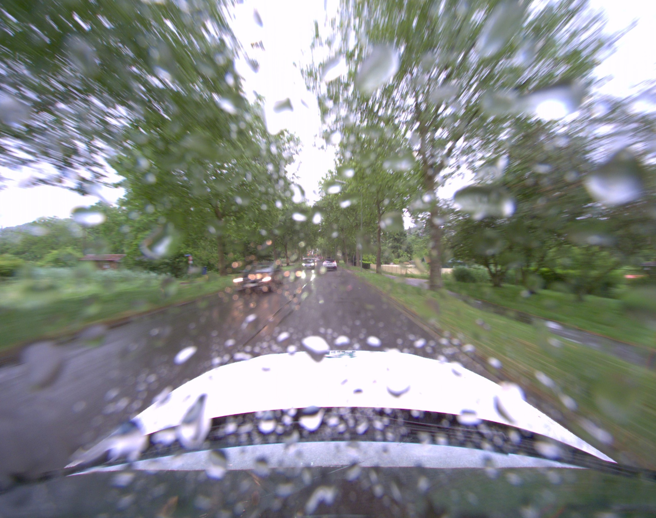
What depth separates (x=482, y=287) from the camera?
20.8 m

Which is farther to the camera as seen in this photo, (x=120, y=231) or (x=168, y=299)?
(x=120, y=231)

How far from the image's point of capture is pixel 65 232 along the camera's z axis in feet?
177

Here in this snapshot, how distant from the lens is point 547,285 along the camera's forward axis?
22488mm

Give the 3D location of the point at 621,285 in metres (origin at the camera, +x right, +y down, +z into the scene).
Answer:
(23.28, 2.21, 19.78)

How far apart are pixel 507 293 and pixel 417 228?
27.0 feet

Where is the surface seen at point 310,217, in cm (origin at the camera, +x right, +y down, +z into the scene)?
(-402, -705, 4416)

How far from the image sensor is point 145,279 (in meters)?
24.1

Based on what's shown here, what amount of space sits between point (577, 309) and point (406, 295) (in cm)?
1063

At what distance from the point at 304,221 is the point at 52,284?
95.8 ft

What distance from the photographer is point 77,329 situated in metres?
5.32

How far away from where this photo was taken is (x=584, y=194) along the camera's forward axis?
760cm

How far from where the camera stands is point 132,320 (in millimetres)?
6657

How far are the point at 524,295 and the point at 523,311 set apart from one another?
19.2ft

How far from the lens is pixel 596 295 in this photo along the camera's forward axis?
1675cm

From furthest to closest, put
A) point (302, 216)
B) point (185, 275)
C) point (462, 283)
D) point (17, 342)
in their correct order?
point (302, 216) → point (185, 275) → point (462, 283) → point (17, 342)

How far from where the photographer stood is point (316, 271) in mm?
30264

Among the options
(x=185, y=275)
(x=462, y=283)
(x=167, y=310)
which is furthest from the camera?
(x=185, y=275)

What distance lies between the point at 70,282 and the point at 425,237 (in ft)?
97.9

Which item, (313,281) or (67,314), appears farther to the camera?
(313,281)

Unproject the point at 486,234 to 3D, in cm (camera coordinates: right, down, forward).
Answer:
(1071, -157, 1705)

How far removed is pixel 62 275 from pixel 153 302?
72.7ft

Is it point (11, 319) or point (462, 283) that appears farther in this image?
point (462, 283)
